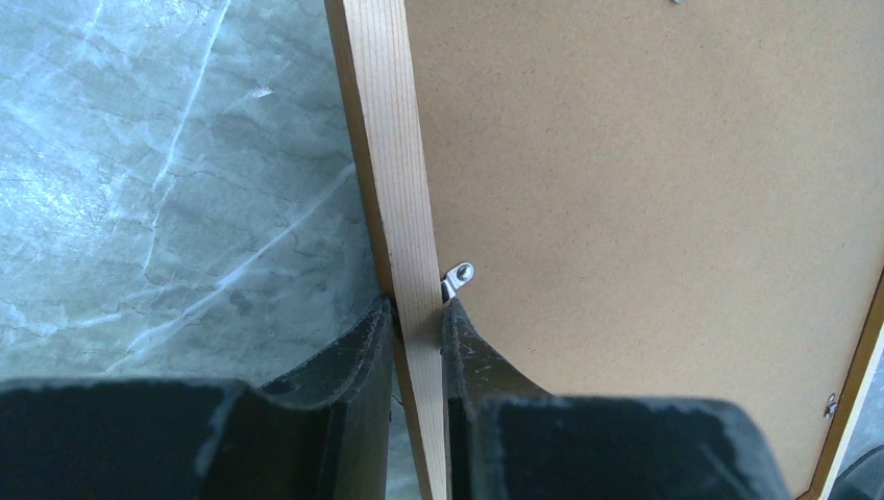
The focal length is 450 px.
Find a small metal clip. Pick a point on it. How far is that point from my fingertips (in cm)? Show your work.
Where the fingertips would meet: at (422, 305), depth ≈ 14.9 cm
Small metal clip: at (456, 278), depth ≈ 15.3 cm
Ahead = object depth - fingertip depth = 15.3 - 14.9 = 0.4 cm
Right of the fingertips ≈ 1.1 cm
Down from the fingertips ≈ -0.9 cm
Total distance = sqrt(ahead^2 + right^2 + down^2) = sqrt(0.4^2 + 1.1^2 + (-0.9)^2) = 1.5 cm
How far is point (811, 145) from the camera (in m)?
0.208
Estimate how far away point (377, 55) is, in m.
0.114
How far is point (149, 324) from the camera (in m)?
0.128
